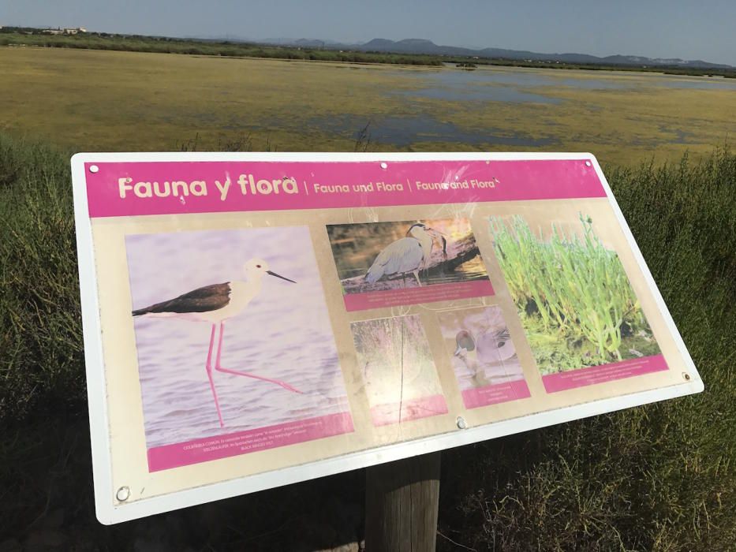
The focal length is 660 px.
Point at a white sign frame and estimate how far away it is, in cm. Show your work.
Pixel: (323, 464)
Edge pixels: (86, 370), (687, 351)
Apparent size = √((687 - 86)² + (370 - 351)²) = 601 px
Real size ≈ 77.0 cm
Depth = focal length · real size / apparent size = 660 · 77.0 / 601 = 84.6 cm
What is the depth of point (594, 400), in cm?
101.5
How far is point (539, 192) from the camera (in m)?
1.160
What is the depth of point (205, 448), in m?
0.794
